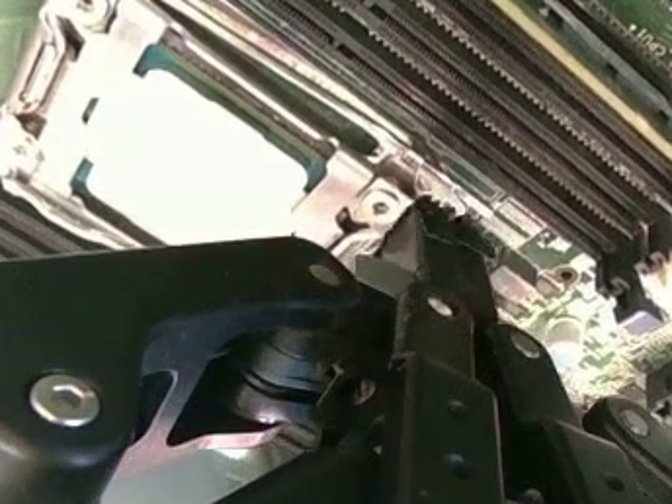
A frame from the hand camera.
From where the picture was taken, the surface at (639, 120) is about 5.2 in away.
From the viewpoint of this photo, the surface at (43, 71) is 6.4 in away.
Measured from the camera, the surface at (92, 112) is 6.5 in away.
In this image, the depth of the surface at (120, 55) is roughly 6.1 in.
Seen from the camera, of the surface at (610, 350) and the surface at (422, 4) the further one is the surface at (610, 350).
From the viewpoint of this photo, the surface at (417, 92) is 5.8 in away.
The straight-line distance between the surface at (422, 4) and the surface at (639, 120) is 1.7 in.
